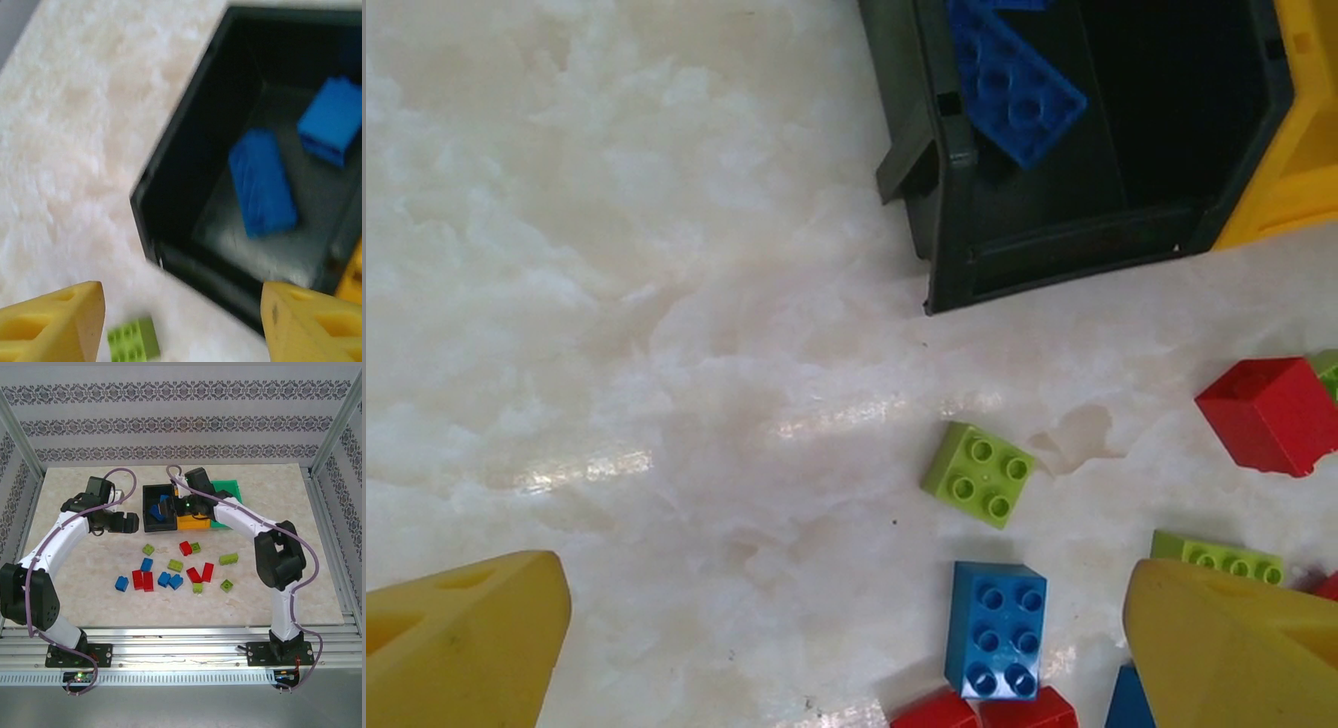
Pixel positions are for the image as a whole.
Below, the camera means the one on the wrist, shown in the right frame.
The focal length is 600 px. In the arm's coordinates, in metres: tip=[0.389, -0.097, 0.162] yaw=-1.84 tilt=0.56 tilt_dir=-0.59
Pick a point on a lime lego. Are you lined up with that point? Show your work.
Lime lego: pixel (976, 472)
Going straight down, the gripper lands at: (773, 482)
Offset right in the image: about 0.076 m
Offset up in the image: about 0.005 m
Image right, in the arm's axes = (cos(yaw), sin(yaw)) = (cos(-1.84), sin(-1.84)) = (-0.266, -0.964)
Image up, in the arm's axes = (-sin(yaw), cos(yaw)) = (0.964, -0.266)
Move = offset right * image right + offset up * image up = 0.076 * (-0.266, -0.964) + 0.005 * (0.964, -0.266) = (-0.015, -0.075) m
Target = tip + move = (0.389, -0.097) + (-0.015, -0.075) = (0.374, -0.172) m
Distance to move = sqrt((-0.015)^2 + (-0.075)^2) = 0.076 m
Lined up (within 0.02 m)? 0.076 >= 0.02, so no
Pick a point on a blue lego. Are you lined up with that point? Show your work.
Blue lego: pixel (996, 629)
Going straight down, the gripper lands at: (773, 482)
Offset right in the image: about 0.085 m
Offset up in the image: about -0.055 m
Image right, in the arm's axes = (cos(yaw), sin(yaw)) = (cos(-1.84), sin(-1.84)) = (-0.266, -0.964)
Image up, in the arm's axes = (-sin(yaw), cos(yaw)) = (0.964, -0.266)
Move = offset right * image right + offset up * image up = 0.085 * (-0.266, -0.964) + (-0.055) * (0.964, -0.266) = (-0.076, -0.067) m
Target = tip + move = (0.389, -0.097) + (-0.076, -0.067) = (0.313, -0.164) m
Distance to move = sqrt((-0.076)^2 + (-0.067)^2) = 0.101 m
Lined up (within 0.02 m)? 0.101 >= 0.02, so no
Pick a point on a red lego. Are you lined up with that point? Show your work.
Red lego: pixel (1273, 413)
Going straight down, the gripper lands at: (773, 482)
Offset right in the image: about 0.198 m
Offset up in the image: about 0.029 m
Image right, in the arm's axes = (cos(yaw), sin(yaw)) = (cos(-1.84), sin(-1.84)) = (-0.266, -0.964)
Image up, in the arm's axes = (-sin(yaw), cos(yaw)) = (0.964, -0.266)
Move = offset right * image right + offset up * image up = 0.198 * (-0.266, -0.964) + 0.029 * (0.964, -0.266) = (-0.025, -0.199) m
Target = tip + move = (0.389, -0.097) + (-0.025, -0.199) = (0.364, -0.296) m
Distance to move = sqrt((-0.025)^2 + (-0.199)^2) = 0.201 m
Lined up (within 0.02 m)? 0.201 >= 0.02, so no
